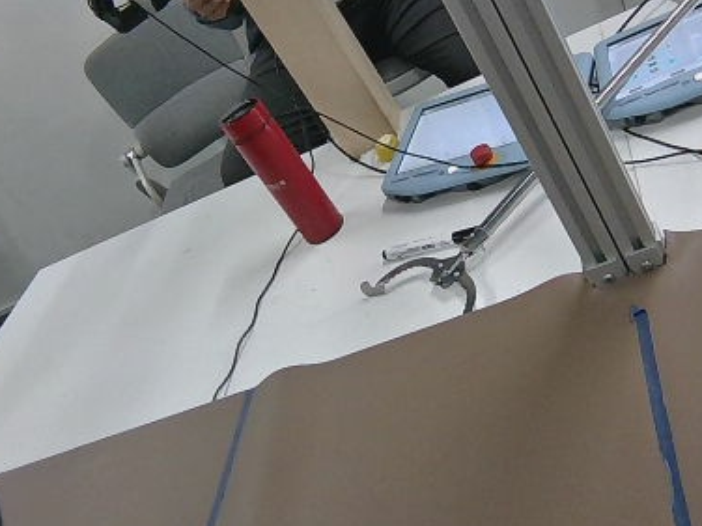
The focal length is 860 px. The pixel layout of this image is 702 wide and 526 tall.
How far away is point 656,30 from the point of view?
1.045 m

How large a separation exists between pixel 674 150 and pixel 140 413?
749 millimetres

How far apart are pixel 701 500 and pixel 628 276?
0.712 ft

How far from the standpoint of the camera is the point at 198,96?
8.313 ft

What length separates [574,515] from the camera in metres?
0.575

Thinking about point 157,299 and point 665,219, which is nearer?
point 665,219

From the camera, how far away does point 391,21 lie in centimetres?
162.7

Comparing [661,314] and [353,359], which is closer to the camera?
[661,314]

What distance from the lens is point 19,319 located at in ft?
5.410

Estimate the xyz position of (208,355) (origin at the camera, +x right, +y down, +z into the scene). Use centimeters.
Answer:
(-18.9, 12.2, 118.7)

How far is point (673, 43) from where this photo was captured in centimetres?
108.1

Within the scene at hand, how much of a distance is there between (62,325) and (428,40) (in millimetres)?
809

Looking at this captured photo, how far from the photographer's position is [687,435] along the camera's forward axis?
56.9cm

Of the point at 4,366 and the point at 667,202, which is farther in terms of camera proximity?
the point at 4,366

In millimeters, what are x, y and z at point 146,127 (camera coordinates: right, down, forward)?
(-606, -405, 2607)

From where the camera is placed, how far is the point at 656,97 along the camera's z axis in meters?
1.009

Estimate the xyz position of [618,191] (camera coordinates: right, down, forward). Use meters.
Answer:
(0.205, -0.055, 0.646)

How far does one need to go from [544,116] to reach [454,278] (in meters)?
0.407

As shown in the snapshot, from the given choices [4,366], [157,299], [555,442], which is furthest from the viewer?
[4,366]

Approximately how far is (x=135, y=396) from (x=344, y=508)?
1.918 feet

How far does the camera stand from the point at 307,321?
3.669ft

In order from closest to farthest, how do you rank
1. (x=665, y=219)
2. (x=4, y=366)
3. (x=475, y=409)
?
(x=475, y=409) → (x=665, y=219) → (x=4, y=366)

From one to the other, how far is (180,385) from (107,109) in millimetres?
1928
